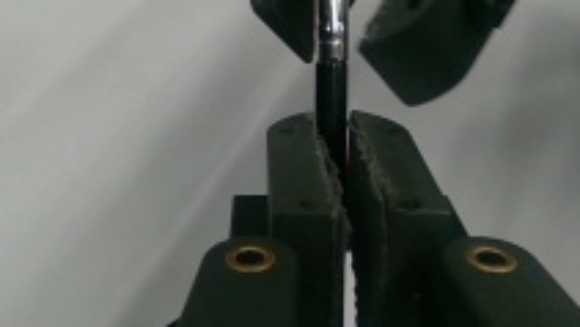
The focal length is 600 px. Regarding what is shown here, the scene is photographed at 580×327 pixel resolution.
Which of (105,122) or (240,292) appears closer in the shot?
(240,292)

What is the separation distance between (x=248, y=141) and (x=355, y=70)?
6.7 centimetres

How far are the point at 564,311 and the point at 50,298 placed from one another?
0.617 feet

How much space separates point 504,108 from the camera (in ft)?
0.90

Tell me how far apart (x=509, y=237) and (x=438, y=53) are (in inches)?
5.99

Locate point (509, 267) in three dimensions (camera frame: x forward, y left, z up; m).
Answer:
(0.069, -0.025, -0.012)

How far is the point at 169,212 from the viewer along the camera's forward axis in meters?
0.23

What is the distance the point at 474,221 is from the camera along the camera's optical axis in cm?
24.1

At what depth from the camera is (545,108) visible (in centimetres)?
27.8

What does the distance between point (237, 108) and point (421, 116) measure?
0.08 m

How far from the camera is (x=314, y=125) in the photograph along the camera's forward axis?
0.317ft

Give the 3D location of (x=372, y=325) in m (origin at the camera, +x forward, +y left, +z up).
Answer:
(0.081, -0.011, -0.022)

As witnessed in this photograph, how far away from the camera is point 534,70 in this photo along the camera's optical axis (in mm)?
292

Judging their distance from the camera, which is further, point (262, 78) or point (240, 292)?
point (262, 78)

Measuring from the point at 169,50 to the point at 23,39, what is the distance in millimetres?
70

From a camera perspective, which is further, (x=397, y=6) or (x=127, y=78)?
(x=127, y=78)

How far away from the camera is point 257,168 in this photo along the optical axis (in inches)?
9.72

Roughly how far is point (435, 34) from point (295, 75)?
178 mm

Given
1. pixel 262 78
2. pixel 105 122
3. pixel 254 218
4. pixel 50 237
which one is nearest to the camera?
pixel 254 218

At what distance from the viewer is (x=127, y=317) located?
20.8 centimetres

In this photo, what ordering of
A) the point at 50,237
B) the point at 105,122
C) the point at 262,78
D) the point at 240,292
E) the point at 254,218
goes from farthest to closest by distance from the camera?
the point at 262,78 > the point at 105,122 > the point at 50,237 > the point at 254,218 > the point at 240,292

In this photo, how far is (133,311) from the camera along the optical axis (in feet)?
0.69

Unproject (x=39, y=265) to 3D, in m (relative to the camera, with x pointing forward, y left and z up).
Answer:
(0.217, 0.091, -0.037)
